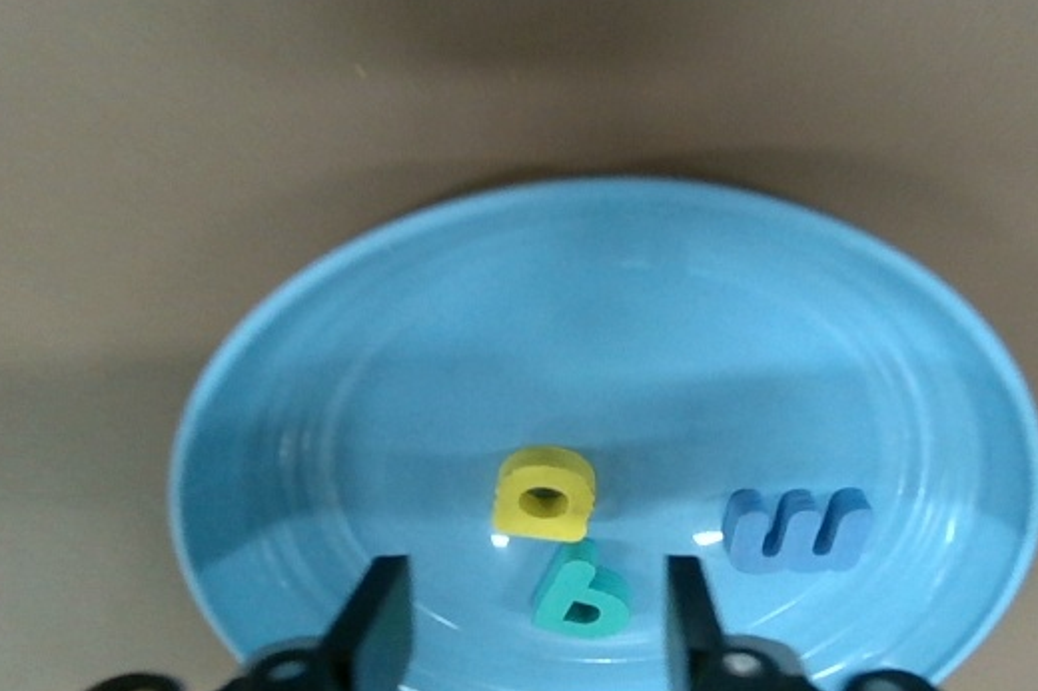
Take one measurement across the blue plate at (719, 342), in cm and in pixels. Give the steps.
True span ~ 18.7 cm
Opposite edges: (194, 593), (1001, 345)
Apparent span = sqrt((1001 - 194)**2 + (593 - 345)**2) = 844 px
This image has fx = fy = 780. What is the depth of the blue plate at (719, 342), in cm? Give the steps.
Depth = focal length * true span / apparent span = 780 * 18.7 / 844 = 17.3 cm
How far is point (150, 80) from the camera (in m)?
0.144
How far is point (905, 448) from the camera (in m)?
0.184
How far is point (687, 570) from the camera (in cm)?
15.0
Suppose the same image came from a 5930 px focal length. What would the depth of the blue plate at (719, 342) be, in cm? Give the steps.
Depth = focal length * true span / apparent span = 5930 * 18.7 / 844 = 131.4 cm
